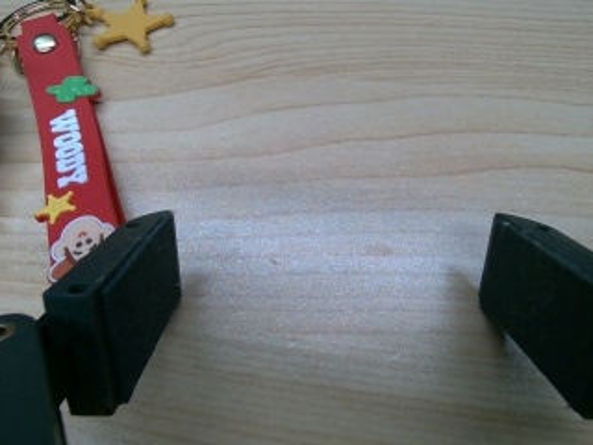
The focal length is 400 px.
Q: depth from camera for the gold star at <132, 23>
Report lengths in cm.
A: It's roughly 14.9 centimetres from the lens.
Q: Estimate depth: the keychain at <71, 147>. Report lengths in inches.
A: Maybe 4.5 inches.
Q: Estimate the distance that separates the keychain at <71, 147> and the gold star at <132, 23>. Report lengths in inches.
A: 2.5 inches or so.
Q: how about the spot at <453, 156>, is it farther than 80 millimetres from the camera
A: Yes
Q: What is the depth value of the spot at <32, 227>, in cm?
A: It's roughly 11.2 centimetres from the lens.
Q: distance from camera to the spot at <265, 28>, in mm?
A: Maybe 150 millimetres.
